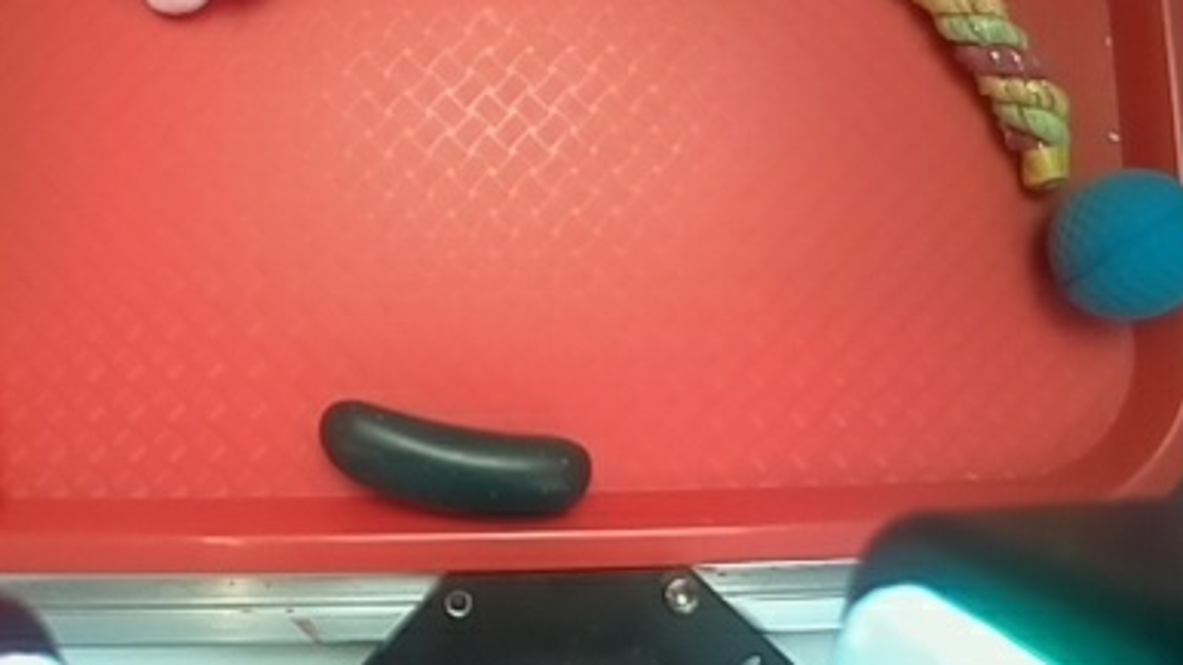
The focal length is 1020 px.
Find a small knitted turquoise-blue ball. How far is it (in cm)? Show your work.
Position in the image: (1129, 243)
Opposite edges: (1132, 173), (1132, 320)
Span in pixels = 320 - 173 = 147 px
Real span ≈ 3.9 cm
Depth = focal length * real span / span in pixels = 1020 * 3.9 / 147 = 27.1 cm
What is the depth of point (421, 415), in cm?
28.3
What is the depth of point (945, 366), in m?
0.288
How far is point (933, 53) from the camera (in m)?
0.293
